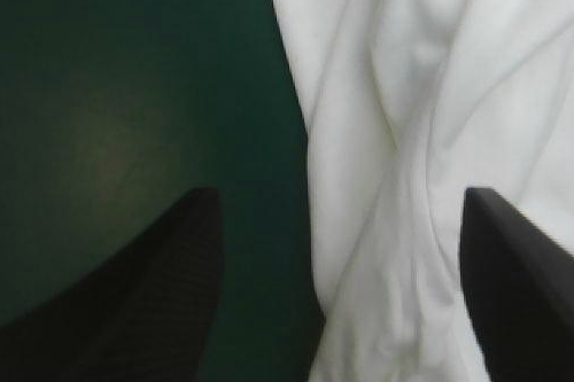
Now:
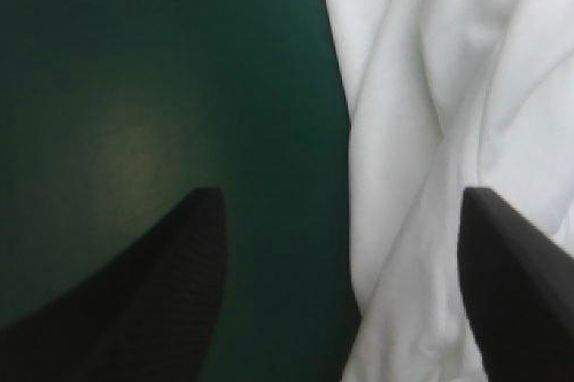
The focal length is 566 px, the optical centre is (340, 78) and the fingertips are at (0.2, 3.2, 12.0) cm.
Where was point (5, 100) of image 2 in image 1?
out of view
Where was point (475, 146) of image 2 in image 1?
[423, 162]
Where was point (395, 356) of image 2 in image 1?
[356, 357]
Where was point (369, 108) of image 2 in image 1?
[324, 122]
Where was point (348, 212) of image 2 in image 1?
[309, 221]
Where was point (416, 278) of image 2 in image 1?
[373, 284]
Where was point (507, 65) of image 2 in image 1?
[452, 85]
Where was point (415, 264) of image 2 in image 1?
[371, 271]
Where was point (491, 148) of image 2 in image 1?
[439, 164]
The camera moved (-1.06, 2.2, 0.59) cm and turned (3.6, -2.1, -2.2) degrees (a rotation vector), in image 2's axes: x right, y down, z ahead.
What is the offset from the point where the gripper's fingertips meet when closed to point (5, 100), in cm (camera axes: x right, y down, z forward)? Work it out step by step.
Same point in image 1: out of view, so can't triangulate
Estimated depth ≈ 24.3 cm
Right of the camera ≈ -14.2 cm
Down from the camera ≈ 0.9 cm
From the fingertips = (right, down, depth) - fingertips = (-14.2, 0.9, 24.3) - (0.2, 3.2, 12.0) = (-14.4, -2.3, 12.3) cm
Between the fingers? no
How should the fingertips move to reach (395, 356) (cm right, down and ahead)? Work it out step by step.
Same point in image 1: (356, 357)
Lens distortion: small
Corrected for the turn = (356, 357) rotated by (-3.6, 2.1, 2.2) degrees = (366, 404)
Parallax in y = 404 - 356 = 48 px
Pixels from centre = 404 - 78 = 326 px
Depth = (focal length * move down - pixels from centre * move ahead) / parallax = (566 * 2.2 - 326 * 0.59) / 48 = (1245.2 - 192.34) / 48 = 1052.86 / 48 = 21.9 cm
Right of the camera = (x - centre x) * depth / focal length = (395 - 340) * 21.9 / 566 = 2.1 cm
Down from the camera = (y - centre y) * depth / focal length = (356 - 78) * 21.9 / 566 = 10.8 cm
From the fingertips = (right, down, depth) - fingertips = (2.1, 10.8, 21.9) - (0.2, 3.2, 12.0) = (1.9, 7.6, 9.9) cm
Between the fingers? no
